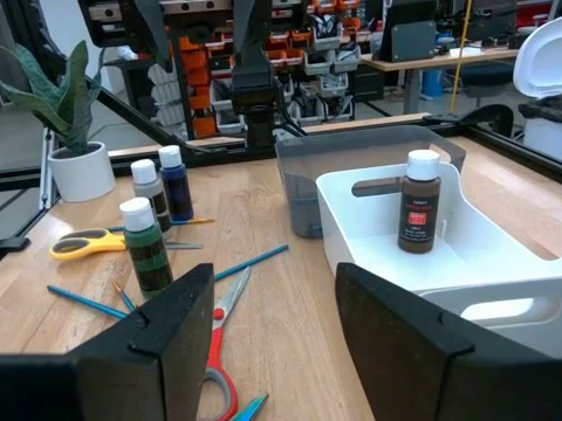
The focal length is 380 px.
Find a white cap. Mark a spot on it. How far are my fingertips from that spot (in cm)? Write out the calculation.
Where the fingertips would meet: at (270, 276), depth ≈ 10.9 cm
White cap: at (424, 158), depth ≈ 34.2 cm
Ahead = object depth - fingertip depth = 34.2 - 10.9 = 23.3 cm
Right of the fingertips ≈ 16.3 cm
Down from the fingertips ≈ -6.7 cm
Distance = √(ahead² + right² + down²) = √(23.3² + 16.3² + (-6.7)²) = 29.2 cm
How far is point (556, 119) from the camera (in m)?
1.604
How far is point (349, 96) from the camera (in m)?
2.316
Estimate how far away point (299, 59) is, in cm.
219.9
